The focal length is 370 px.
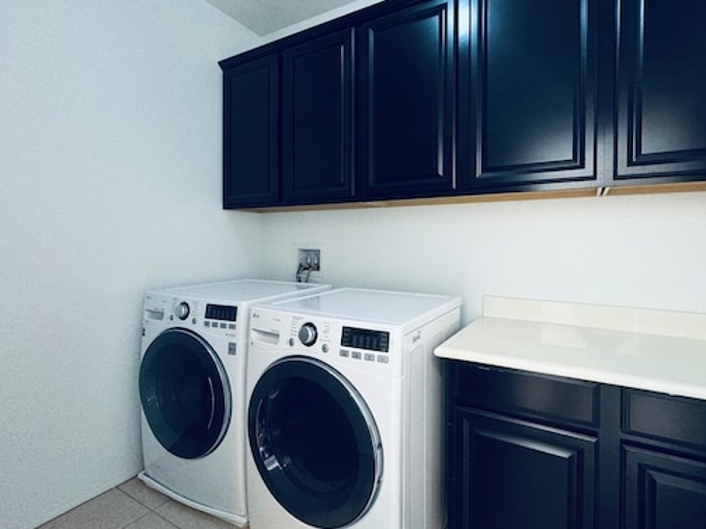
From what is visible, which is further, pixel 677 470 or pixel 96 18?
pixel 96 18

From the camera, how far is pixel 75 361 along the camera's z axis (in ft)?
5.73

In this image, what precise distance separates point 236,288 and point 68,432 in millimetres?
902

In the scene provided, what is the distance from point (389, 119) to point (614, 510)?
156 cm

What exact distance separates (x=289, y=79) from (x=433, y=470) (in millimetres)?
1911

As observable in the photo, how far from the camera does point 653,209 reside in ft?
4.32

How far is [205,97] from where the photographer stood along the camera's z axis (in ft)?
7.09

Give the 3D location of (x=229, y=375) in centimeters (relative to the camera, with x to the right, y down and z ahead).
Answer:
(-48, 44, 155)

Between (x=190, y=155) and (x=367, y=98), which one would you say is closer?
(x=367, y=98)

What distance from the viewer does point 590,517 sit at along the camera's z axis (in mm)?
1042

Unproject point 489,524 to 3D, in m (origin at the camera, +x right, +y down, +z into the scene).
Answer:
(0.46, 0.86, 1.23)

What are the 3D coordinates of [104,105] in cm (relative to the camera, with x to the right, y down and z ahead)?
(-113, -74, 176)

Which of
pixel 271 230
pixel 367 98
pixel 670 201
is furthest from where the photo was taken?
pixel 271 230

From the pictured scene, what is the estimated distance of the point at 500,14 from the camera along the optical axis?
4.24 feet

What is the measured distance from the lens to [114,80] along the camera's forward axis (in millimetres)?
1789

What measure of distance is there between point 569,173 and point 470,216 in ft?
1.81

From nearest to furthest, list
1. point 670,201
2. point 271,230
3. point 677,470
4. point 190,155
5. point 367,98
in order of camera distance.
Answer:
point 677,470, point 670,201, point 367,98, point 190,155, point 271,230

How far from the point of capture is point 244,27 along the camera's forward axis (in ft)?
7.68

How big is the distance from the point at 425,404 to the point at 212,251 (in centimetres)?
158

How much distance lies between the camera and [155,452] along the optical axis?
6.06 feet

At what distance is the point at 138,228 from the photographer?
1924mm

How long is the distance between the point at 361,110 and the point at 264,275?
1.36 m

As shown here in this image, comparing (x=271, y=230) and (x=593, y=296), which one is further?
(x=271, y=230)
